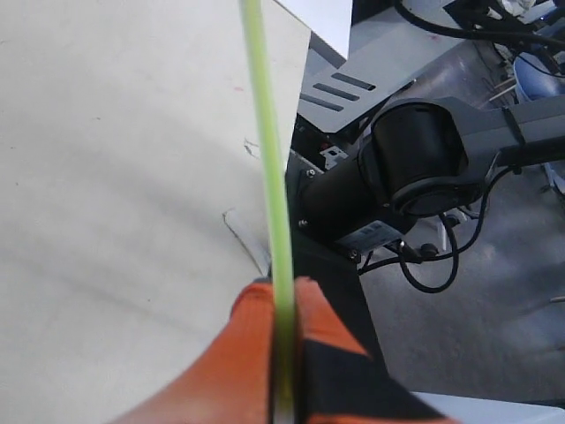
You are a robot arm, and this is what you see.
Please report the distance between the lens and the spot at (439, 328).
[A] 2.59 m
[B] 1.54 m
[B]
Need depth of the spot at (342, 139) from the camera.
[A] 2.26 m
[B] 3.75 m
[C] 0.82 m
[D] 1.36 m
[D]
how far the spot at (439, 328) from the spot at (386, 331)
[A] 0.55 m
[B] 1.98 m
[C] 1.04 m
[D] 0.29 m
[D]
distance from camera to the spot at (182, 93)?
[A] 0.07 m
[B] 0.23 m
[C] 0.12 m
[D] 0.42 m
[D]
Is it the spot at (386, 331) or the spot at (530, 251) that's farther from the camera?
[A] the spot at (386, 331)
[B] the spot at (530, 251)
[B]
Give the depth of the spot at (144, 304) relative to the camera.
[A] 0.31 m
[B] 0.59 m
[C] 0.17 m
[D] 0.09 m
[A]
Depth of the spot at (41, 166) from the viewer?
[A] 0.57 m
[B] 0.31 m
[B]
